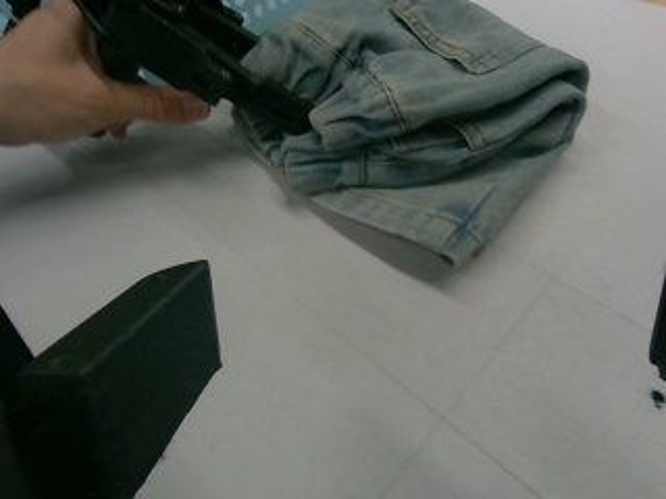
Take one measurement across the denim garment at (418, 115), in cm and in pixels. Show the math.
Real size ≈ 17.9 cm
Edge pixels: (267, 35), (536, 178)
Apparent size = √((536 − 267)² + (178 − 35)²) = 305 px
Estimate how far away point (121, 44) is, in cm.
24.3
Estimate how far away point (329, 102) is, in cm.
25.2
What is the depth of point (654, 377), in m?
0.196
